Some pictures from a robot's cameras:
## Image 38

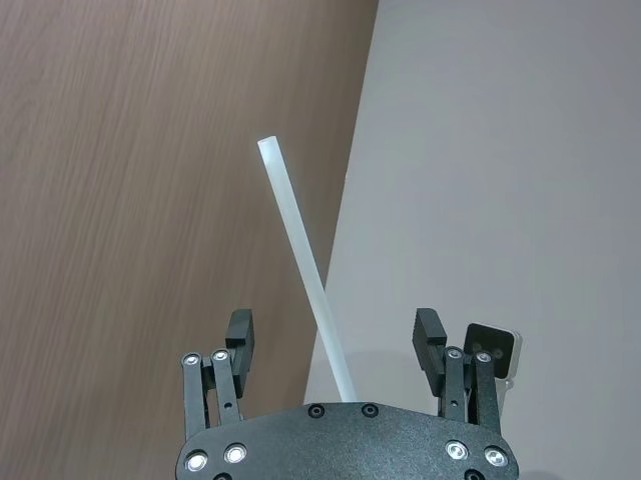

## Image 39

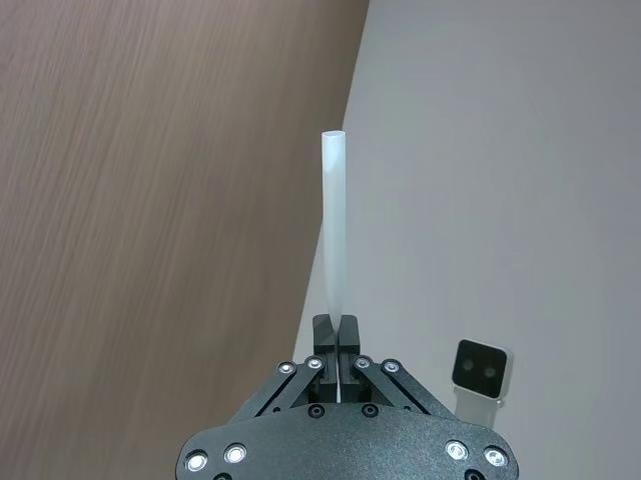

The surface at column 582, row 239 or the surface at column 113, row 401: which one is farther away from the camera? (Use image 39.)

surface at column 582, row 239

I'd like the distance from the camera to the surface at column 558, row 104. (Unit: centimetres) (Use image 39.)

75.5

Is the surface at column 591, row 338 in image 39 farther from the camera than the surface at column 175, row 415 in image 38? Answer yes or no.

Yes

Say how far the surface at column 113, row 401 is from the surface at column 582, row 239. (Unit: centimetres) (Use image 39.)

77.3

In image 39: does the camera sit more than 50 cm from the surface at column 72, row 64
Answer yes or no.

No

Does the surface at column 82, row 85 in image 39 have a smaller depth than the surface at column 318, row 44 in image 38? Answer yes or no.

Yes

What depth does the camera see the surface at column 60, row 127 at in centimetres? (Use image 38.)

31.9

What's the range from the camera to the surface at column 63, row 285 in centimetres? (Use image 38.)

33.9

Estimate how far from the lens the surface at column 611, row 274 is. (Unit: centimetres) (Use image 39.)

68.4

